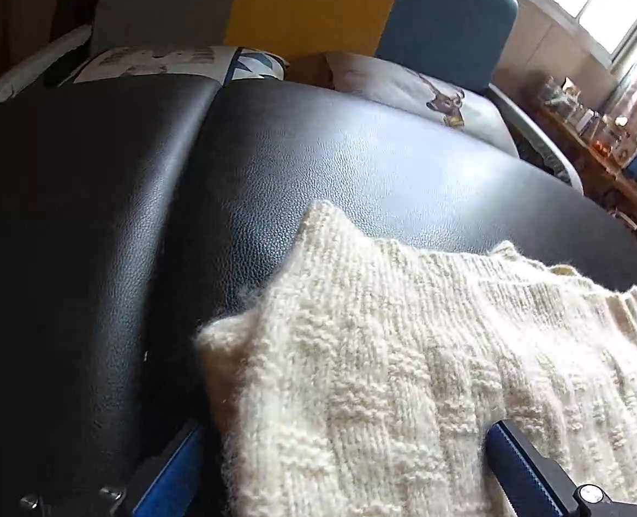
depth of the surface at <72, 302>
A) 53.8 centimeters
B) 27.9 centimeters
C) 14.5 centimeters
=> C) 14.5 centimeters
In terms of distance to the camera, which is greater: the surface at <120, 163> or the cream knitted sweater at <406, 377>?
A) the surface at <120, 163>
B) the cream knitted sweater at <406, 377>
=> A) the surface at <120, 163>
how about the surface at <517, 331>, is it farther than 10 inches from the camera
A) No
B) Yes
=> A) No
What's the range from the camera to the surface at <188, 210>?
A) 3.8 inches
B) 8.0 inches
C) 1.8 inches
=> B) 8.0 inches
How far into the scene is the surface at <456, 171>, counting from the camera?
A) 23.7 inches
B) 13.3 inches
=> B) 13.3 inches
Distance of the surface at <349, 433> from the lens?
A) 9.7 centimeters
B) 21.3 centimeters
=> A) 9.7 centimeters
